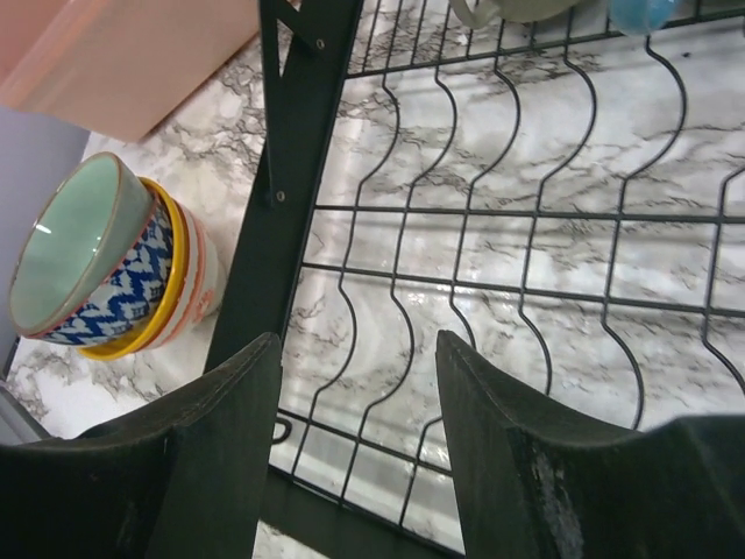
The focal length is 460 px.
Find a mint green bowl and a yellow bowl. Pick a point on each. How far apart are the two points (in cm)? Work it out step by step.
Mint green bowl: pixel (94, 218), depth ≈ 30.5 cm
Yellow bowl: pixel (133, 340), depth ≈ 28.4 cm
Offset across the image ≈ 8.8 cm
Depth offset = 30.5 − 28.4 = 2.1 cm
Distance = √(offset across the image² + depth offset²) = √(8.8² + 2.1²) = 9.0 cm
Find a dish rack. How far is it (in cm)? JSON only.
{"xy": [565, 235], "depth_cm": 22.9}
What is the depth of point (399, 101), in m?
0.302
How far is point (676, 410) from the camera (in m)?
0.191
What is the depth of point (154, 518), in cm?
6.4
